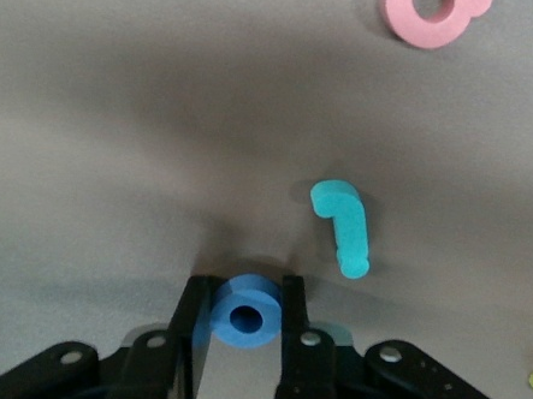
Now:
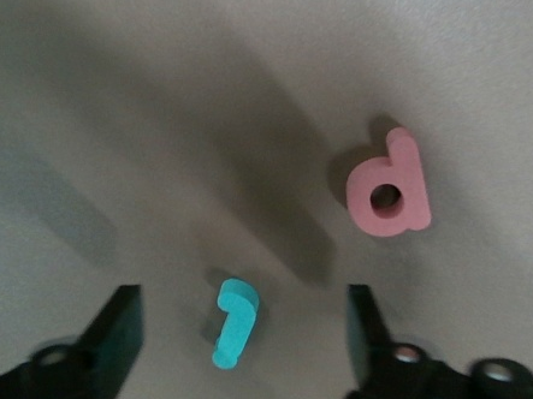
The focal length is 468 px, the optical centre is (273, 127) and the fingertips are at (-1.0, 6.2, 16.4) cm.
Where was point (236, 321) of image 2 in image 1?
[345, 221]
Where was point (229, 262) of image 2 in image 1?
[307, 169]
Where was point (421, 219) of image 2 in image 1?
out of view
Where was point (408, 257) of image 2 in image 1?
[485, 55]
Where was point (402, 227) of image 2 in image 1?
[464, 20]
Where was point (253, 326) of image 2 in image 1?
[365, 217]
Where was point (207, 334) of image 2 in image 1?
[324, 253]
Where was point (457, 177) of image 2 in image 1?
out of view
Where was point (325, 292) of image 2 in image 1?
[418, 143]
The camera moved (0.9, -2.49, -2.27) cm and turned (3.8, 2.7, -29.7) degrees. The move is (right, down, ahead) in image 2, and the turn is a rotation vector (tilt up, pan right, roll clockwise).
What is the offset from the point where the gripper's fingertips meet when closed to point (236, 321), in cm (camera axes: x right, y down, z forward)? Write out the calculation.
In image 1: (345, 221)
Lens distortion: small
Corrected for the turn = (345, 221) rotated by (-3.8, -2.7, 29.7) degrees = (260, 270)
Disparity in y = 270 − 321 = -51 px
Pixels from centre = 270 − 127 = 143 px
Depth = (focal length × move down − pixels from centre × move ahead) / disparity = (468 × (-2.49) − 143 × (-2.27)) / (-51) = (-1165.32 − (-324.61)) / (-51) = -840.71 / (-51) = 16.5 cm
Right of the camera = (x − centre x) × depth / focal length = (236 − 273) × 16.5 / 468 = -1.3 cm
Down from the camera = (y − centre y) × depth / focal length = (321 − 127) × 16.5 / 468 = 6.8 cm
From the fingertips = (right, down, depth) − fingertips = (-1.3, 6.8, 16.5) − (-1.0, 6.2, 16.4) = (-0.3, 0.6, 0.1) cm
Would the fingertips close on that exact spot? yes
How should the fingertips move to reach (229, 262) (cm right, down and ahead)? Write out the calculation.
In image 1: (307, 169)
Lens distortion: small
Corrected for the turn = (307, 169) rotated by (-3.8, -2.7, 29.7) degrees = (253, 205)
Disparity in y = 205 − 262 = -57 px
Pixels from centre = 205 − 127 = 78 px
Depth = (focal length × move down − pixels from centre × move ahead) / disparity = (468 × (-2.49) − 78 × (-2.27)) / (-57) = (-1165.32 − (-177.06)) / (-57) = -988.26 / (-57) = 17.3 cm
Right of the camera = (x − centre x) × depth / focal length = (229 − 273) × 17.3 / 468 = -1.6 cm
Down from the camera = (y − centre y) × depth / focal length = (262 − 127) × 17.3 / 468 = 5.0 cm
From the fingertips = (right, down, depth) − fingertips = (-1.6, 5.0, 17.3) − (-1.0, 6.2, 16.4) = (-0.6, -1.2, 0.9) cm
Would the fingertips close on that exact spot? maybe
